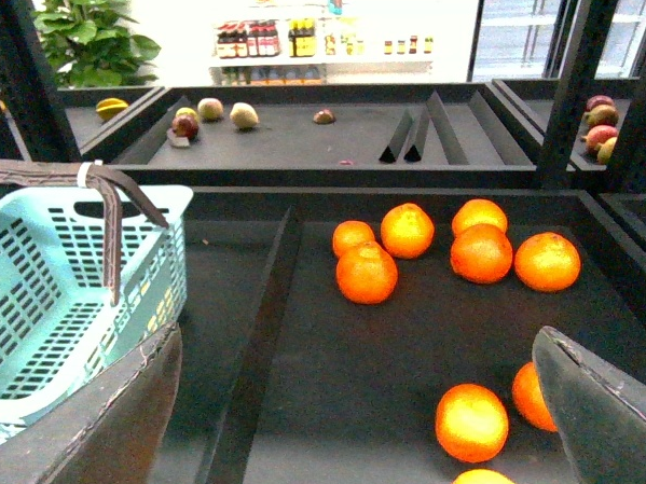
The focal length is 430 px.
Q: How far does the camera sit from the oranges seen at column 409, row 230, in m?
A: 0.767 metres.
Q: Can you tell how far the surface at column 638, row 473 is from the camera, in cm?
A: 7.2 centimetres.
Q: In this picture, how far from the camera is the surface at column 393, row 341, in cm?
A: 64.2 centimetres.
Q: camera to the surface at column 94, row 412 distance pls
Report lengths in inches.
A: 2.7 inches.
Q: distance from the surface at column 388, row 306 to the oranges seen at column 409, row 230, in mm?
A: 151 millimetres.
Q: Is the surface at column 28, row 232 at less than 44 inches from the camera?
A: Yes.
